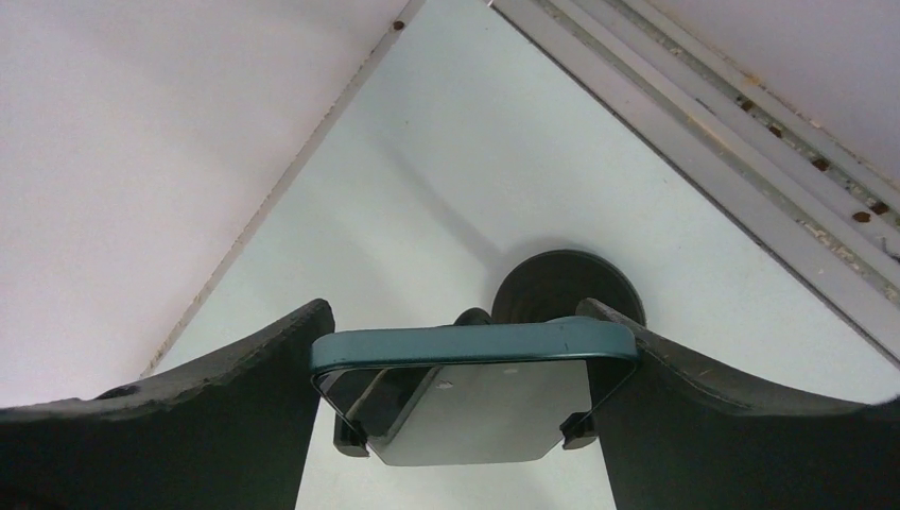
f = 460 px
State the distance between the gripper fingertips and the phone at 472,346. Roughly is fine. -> 5 centimetres.
